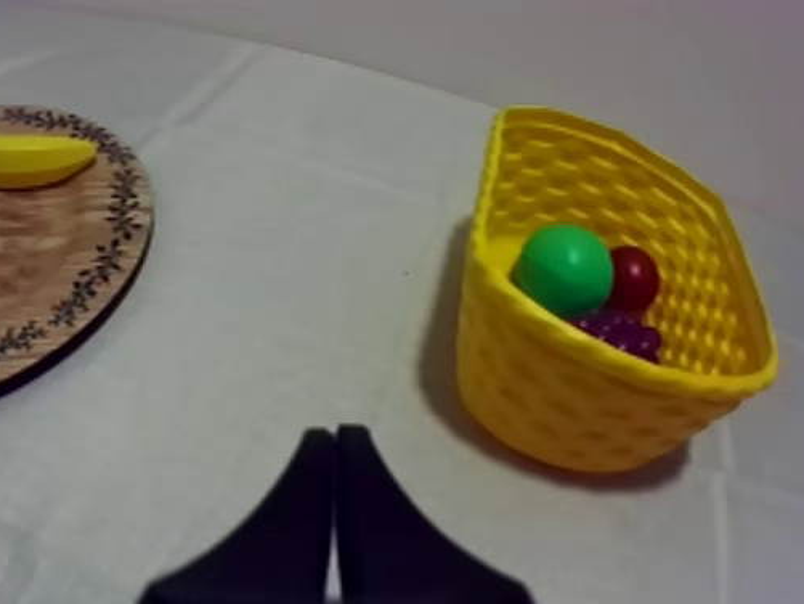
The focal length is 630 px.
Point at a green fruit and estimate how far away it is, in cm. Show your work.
Position in the image: (564, 269)
Opposite edges: (526, 242), (607, 295)
Span in the image = √((607 - 526)² + (295 - 242)²) = 97 px
True span ≈ 6.0 cm
Distance from the camera = focal length × true span / span in the image = 630 × 6.0 / 97 = 39.0 cm
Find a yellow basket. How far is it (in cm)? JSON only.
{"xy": [594, 410], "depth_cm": 26.4}
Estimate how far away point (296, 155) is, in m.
0.475
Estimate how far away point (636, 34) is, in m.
0.522
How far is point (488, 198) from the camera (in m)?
0.301
